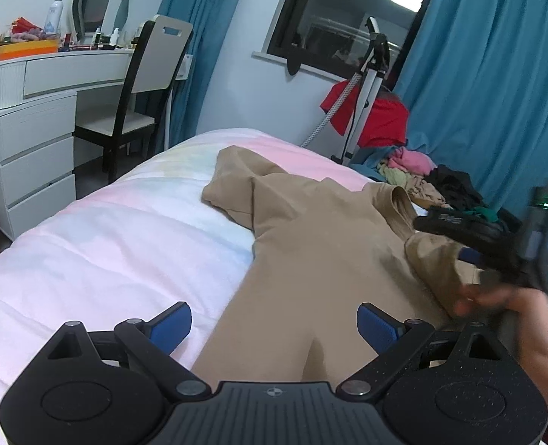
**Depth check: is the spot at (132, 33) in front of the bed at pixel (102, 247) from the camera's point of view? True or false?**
False.

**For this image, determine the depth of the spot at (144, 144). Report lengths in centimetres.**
About 160.3 centimetres.

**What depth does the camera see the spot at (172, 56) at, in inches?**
About 40.3 inches.

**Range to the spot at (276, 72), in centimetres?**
About 145.0 centimetres.

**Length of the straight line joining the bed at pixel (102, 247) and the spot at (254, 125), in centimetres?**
About 149.9 centimetres.

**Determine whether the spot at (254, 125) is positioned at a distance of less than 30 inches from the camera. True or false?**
False.

